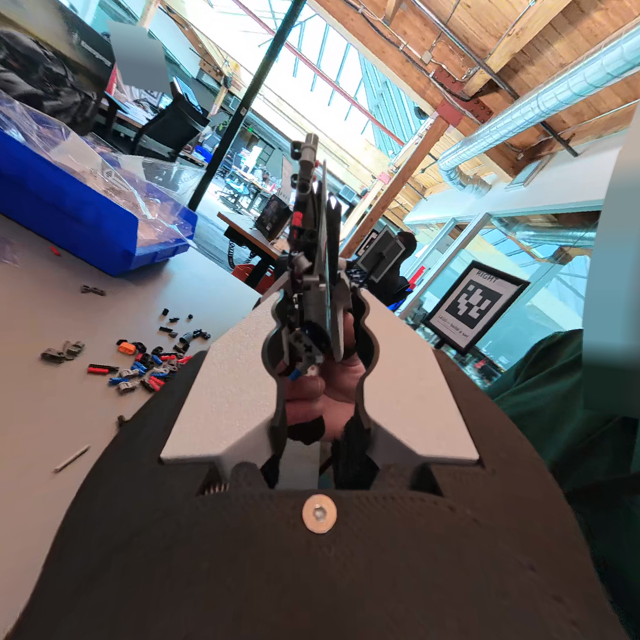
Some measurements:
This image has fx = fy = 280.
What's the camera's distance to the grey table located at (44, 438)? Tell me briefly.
It's roughly 20.2 cm from the lens.
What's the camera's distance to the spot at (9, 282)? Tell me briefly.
It's roughly 29.1 cm from the lens.
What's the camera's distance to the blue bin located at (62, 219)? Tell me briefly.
It's roughly 36.7 cm from the lens.
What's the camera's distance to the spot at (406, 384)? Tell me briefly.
It's roughly 8.0 cm from the lens.
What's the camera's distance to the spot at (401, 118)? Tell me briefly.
It's roughly 464.1 cm from the lens.
